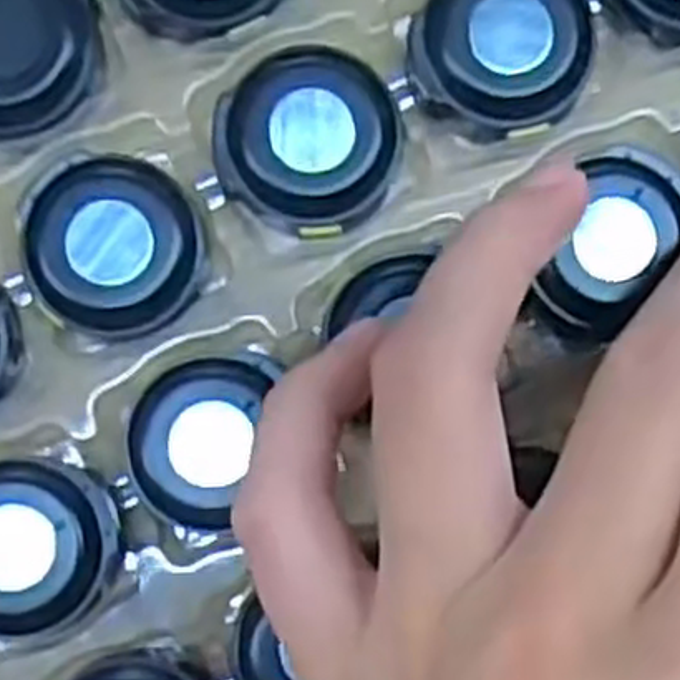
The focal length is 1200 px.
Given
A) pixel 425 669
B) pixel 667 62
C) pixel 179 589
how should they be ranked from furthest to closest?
pixel 667 62, pixel 179 589, pixel 425 669

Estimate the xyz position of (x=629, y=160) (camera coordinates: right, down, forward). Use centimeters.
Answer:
(4.9, -3.0, 20.3)

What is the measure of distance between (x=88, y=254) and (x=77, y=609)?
0.06 metres

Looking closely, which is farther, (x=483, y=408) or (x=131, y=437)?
(x=131, y=437)

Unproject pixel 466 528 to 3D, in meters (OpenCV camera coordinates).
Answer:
(0.016, 0.024, 0.151)

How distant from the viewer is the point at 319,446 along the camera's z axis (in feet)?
0.55

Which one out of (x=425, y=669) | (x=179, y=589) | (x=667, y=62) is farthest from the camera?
(x=667, y=62)

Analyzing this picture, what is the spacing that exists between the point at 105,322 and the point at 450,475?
0.240 ft

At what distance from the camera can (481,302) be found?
0.16 m

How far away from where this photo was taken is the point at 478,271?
0.16 m

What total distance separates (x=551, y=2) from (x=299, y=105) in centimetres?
4.5

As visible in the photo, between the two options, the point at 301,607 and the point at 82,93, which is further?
the point at 82,93

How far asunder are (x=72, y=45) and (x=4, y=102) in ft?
0.05

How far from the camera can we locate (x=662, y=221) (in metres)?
0.20

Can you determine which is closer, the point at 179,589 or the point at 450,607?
the point at 450,607

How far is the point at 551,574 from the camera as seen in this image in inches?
5.52

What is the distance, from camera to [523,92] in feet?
0.67

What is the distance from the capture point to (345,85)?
0.663 ft

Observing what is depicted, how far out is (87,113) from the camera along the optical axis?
8.14 inches

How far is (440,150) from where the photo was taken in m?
0.21

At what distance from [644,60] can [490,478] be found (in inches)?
3.86

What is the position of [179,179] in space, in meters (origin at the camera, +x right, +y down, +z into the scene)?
(-0.027, -0.027, 0.211)

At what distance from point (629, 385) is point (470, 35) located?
0.07m
